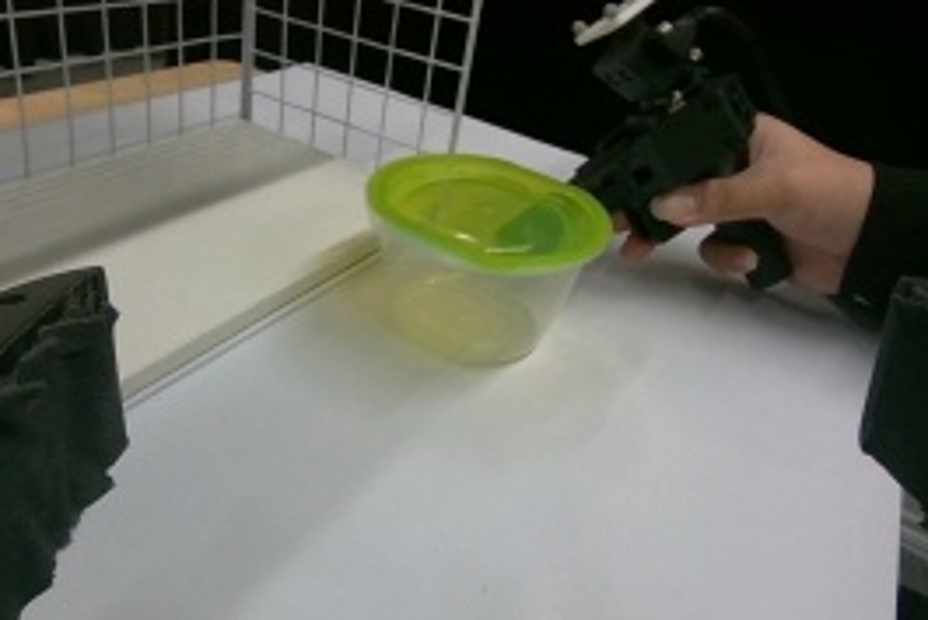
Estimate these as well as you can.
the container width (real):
8.5 centimeters
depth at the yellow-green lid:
36.9 centimeters
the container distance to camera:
29.0 centimeters
